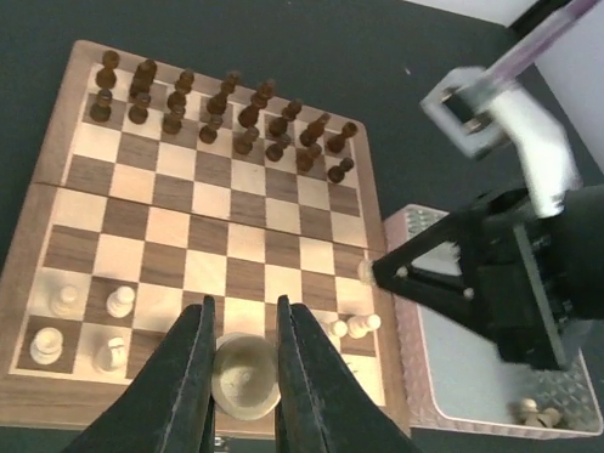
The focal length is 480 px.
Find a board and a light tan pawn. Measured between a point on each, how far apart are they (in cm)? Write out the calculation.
Board: at (182, 219), depth ≈ 35.2 cm
Light tan pawn: at (119, 301), depth ≈ 28.2 cm
Offset in the image plane ≈ 5.0 cm
Depth offset = 35.2 - 28.2 = 7.0 cm
Distance = √(offset in the image plane² + depth offset²) = √(5.0² + 7.0²) = 8.6 cm
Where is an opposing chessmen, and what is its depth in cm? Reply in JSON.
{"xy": [336, 173], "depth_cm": 42.5}
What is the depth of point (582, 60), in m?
0.768
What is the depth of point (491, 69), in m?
0.202
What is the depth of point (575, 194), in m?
0.202
